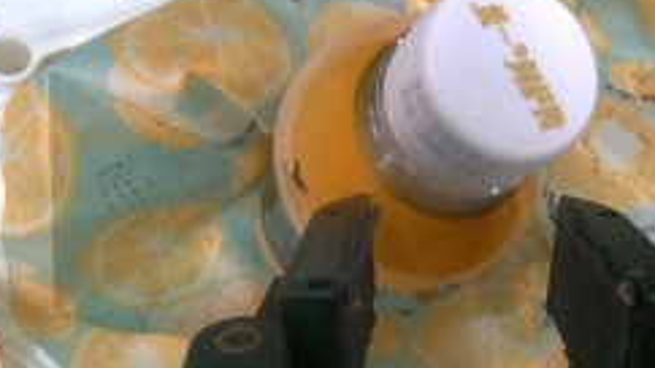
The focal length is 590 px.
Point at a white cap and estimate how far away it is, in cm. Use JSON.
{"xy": [491, 69], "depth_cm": 7.5}
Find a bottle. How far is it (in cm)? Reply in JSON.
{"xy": [439, 104], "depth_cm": 7.3}
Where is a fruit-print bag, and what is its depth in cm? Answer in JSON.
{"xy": [85, 255], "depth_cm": 19.1}
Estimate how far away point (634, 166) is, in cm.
20.5
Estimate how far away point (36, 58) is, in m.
0.18
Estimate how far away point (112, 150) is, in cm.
17.5
